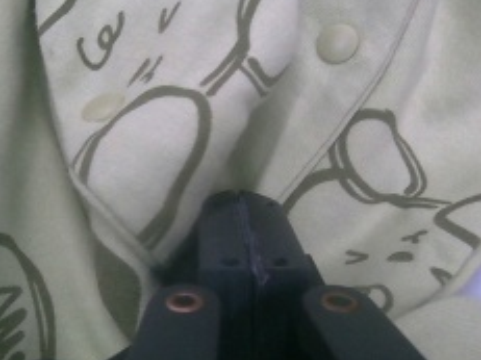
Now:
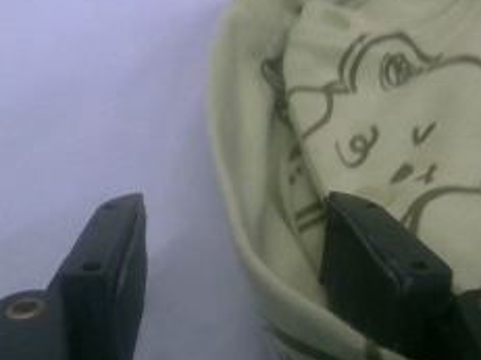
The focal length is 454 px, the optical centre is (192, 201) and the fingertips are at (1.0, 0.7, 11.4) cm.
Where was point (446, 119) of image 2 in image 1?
out of view
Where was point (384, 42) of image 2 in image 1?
out of view
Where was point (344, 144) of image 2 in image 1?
[90, 39]
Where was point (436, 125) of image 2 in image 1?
[180, 4]
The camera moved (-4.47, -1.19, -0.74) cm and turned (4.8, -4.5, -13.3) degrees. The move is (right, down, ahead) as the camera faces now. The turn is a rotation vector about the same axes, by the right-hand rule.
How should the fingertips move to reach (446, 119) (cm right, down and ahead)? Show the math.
Match in image 1: out of view, so can't triangulate
Depth by eye ≈ 10.3 cm
Right of the camera = (x - centre x) · depth / focal length = (446 - 192) · 10.3 / 454 = 5.8 cm
Down from the camera = (y - centre y) · depth / focal length = (119 - 201) · 10.3 / 454 = -1.9 cm
From the fingertips = (right, down, depth) - fingertips = (5.8, -1.9, 10.3) - (1.0, 0.7, 11.4) = (4.8, -2.6, -1.1) cm
Between the fingers? no
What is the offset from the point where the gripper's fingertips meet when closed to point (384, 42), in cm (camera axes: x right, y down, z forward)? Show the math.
Match in image 1: out of view, so can't triangulate
Depth by eye ≈ 12.5 cm
Right of the camera = (x - centre x) · depth / focal length = (384 - 192) · 12.5 / 454 = 5.3 cm
Down from the camera = (y - centre y) · depth / focal length = (42 - 201) · 12.5 / 454 = -4.4 cm
From the fingertips = (right, down, depth) - fingertips = (5.3, -4.4, 12.5) - (1.0, 0.7, 11.4) = (4.3, -5.1, 1.1) cm
Between the fingers? no
